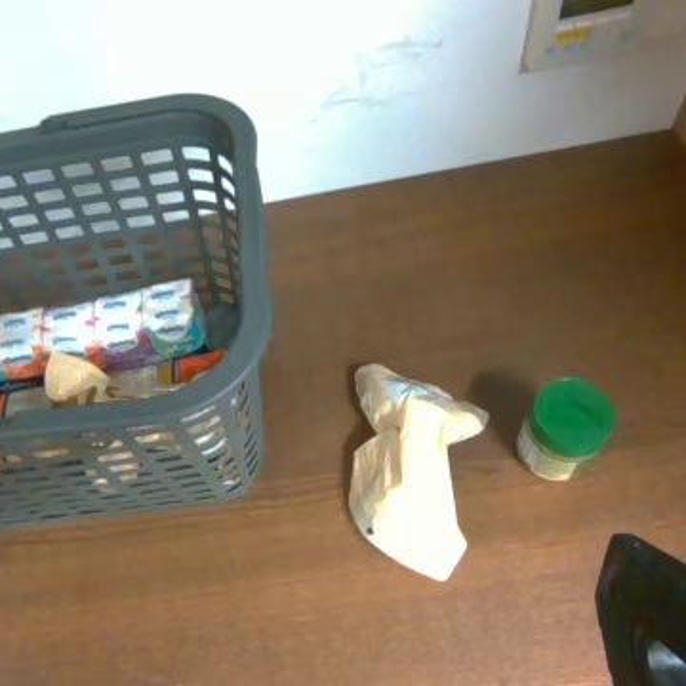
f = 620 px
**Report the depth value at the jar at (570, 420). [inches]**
~20.6in

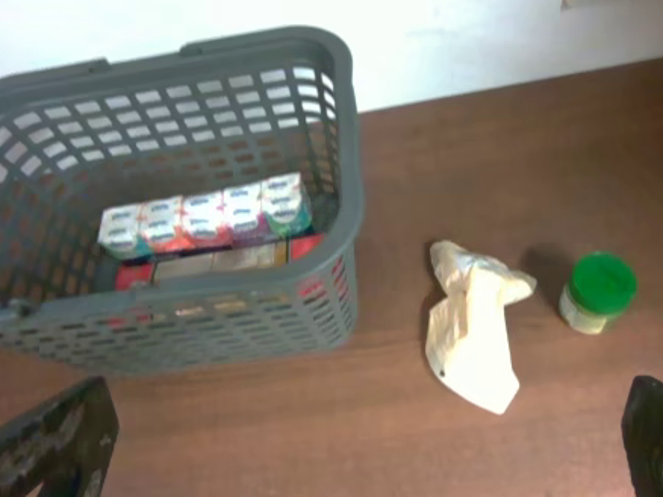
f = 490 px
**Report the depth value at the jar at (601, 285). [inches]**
~20.6in

